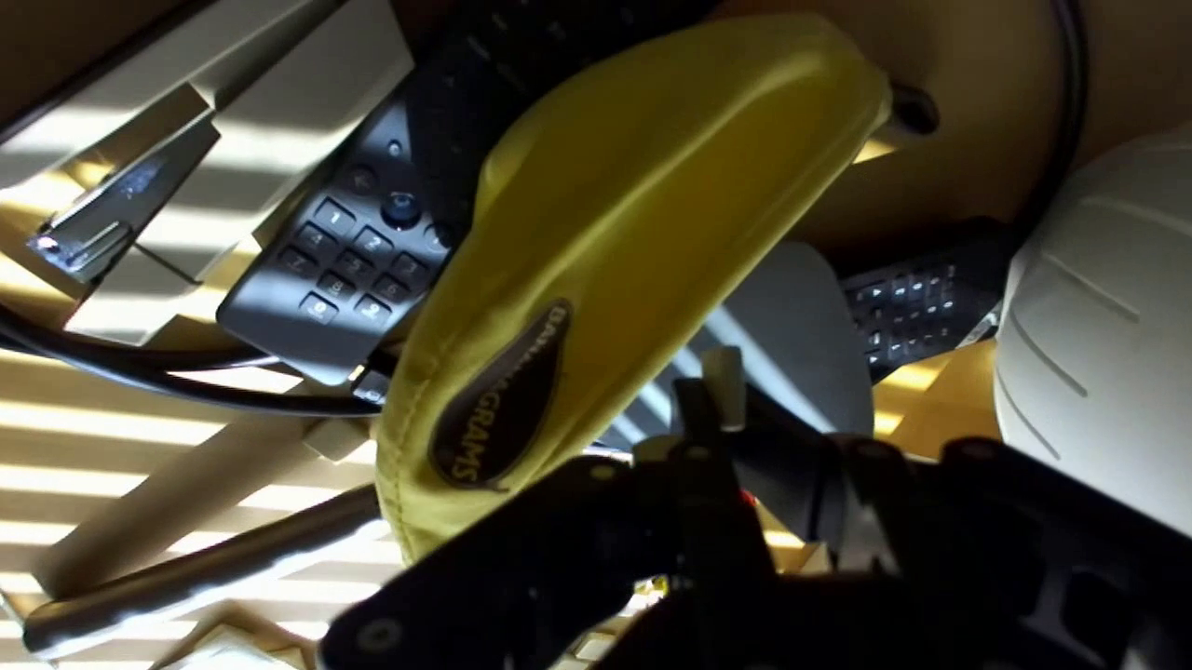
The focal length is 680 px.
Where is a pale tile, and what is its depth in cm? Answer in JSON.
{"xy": [724, 380], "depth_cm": 15.7}
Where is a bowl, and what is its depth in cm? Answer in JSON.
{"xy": [1107, 306], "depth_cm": 22.5}
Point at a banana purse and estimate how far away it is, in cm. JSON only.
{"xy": [642, 233], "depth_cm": 18.2}
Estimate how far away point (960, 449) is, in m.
0.126
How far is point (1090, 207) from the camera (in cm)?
25.0
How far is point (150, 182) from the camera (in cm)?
18.4
